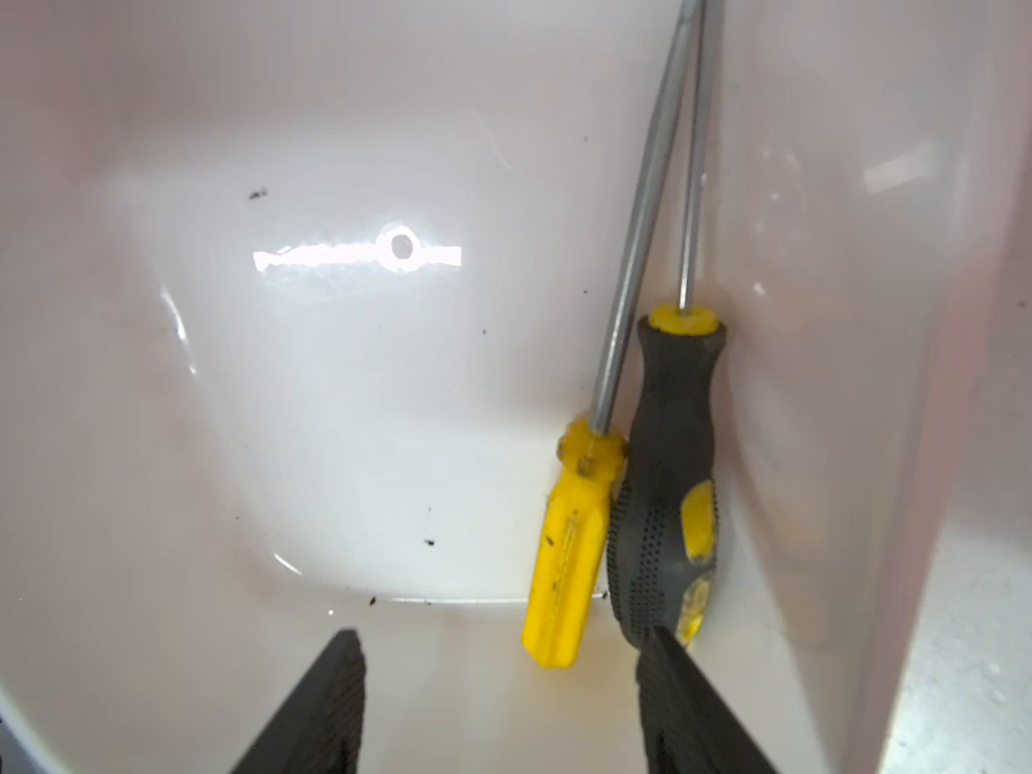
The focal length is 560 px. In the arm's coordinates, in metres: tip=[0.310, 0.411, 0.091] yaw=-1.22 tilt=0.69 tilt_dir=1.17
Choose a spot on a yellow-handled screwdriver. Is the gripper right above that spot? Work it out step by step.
Yellow-handled screwdriver: pixel (569, 533)
Going straight down, the gripper lands at: (613, 566)
Gap right in the picture ≈ -0.010 m
Gap up in the picture ≈ 0.007 m
Picture right, in the arm's axes = (cos(yaw), sin(yaw)) = (cos(-1.22), sin(-1.22)) = (0.344, -0.939)
Picture up, in the arm's axes = (-sin(yaw), cos(yaw)) = (0.939, 0.344)
Move = gap right · picture right + gap up · picture up = -0.010 · (0.344, -0.939) + 0.007 · (0.939, 0.344) = (0.003, 0.012) m
New position = tip + move = (0.310, 0.411) + (0.003, 0.012) = (0.313, 0.423) m
Length of the move = √(0.003² + 0.012²) = 0.012 m
Lined up (within 0.02 m)? 0.012 < 0.02, so yes
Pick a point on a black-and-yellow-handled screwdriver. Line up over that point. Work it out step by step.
Black-and-yellow-handled screwdriver: pixel (668, 446)
Going straight down, the gripper lands at: (613, 566)
Gap right in the picture ≈ 0.013 m
Gap up in the picture ≈ 0.028 m
Picture right, in the arm's axes = (cos(yaw), sin(yaw)) = (cos(-1.22), sin(-1.22)) = (0.344, -0.939)
Picture up, in the arm's axes = (-sin(yaw), cos(yaw)) = (0.939, 0.344)
Move = gap right · picture right + gap up · picture up = 0.013 · (0.344, -0.939) + 0.028 · (0.939, 0.344) = (0.031, -0.003) m
New position = tip + move = (0.310, 0.411) + (0.031, -0.003) = (0.341, 0.408) m
Length of the move = √(0.031² + (-0.003)²) = 0.031 m
Lined up before moving (within 0.02 m)? 0.031 ≥ 0.02, so no
